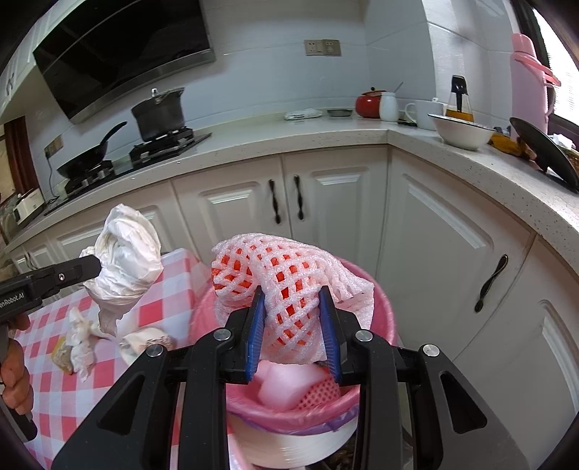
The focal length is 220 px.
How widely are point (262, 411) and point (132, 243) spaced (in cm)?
17.0

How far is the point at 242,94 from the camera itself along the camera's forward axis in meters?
0.875

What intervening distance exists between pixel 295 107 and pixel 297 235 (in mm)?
680

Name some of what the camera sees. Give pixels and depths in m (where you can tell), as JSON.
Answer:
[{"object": "pink bin", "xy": [379, 318], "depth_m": 0.237}, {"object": "foam net", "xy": [274, 274]}]

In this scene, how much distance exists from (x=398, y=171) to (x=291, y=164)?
0.928ft

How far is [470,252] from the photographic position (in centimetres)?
30.7

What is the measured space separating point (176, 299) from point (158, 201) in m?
0.316

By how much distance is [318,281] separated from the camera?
0.373ft

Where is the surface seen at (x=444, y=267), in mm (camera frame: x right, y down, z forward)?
(329, 62, 396)

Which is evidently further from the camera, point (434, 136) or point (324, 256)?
point (434, 136)

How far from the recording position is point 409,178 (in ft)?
1.588

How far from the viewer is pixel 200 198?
1.827 ft

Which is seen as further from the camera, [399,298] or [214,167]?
[399,298]

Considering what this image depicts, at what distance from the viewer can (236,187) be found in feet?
1.822

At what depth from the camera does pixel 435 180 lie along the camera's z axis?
38.1 centimetres

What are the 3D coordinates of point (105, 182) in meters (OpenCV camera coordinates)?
(-0.568, -0.172, 0.490)

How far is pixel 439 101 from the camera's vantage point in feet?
1.613
